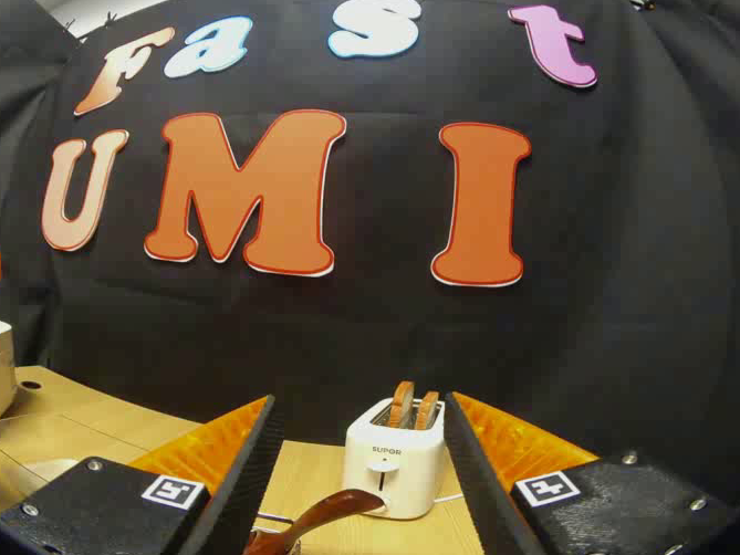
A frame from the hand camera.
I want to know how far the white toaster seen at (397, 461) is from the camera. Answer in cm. about 37.4 cm
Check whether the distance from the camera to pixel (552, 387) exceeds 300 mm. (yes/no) yes
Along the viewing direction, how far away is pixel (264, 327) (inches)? about 23.8 in
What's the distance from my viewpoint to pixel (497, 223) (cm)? about 58.4 cm
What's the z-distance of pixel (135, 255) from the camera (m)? about 0.590 m
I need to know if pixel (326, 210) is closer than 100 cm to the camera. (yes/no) yes
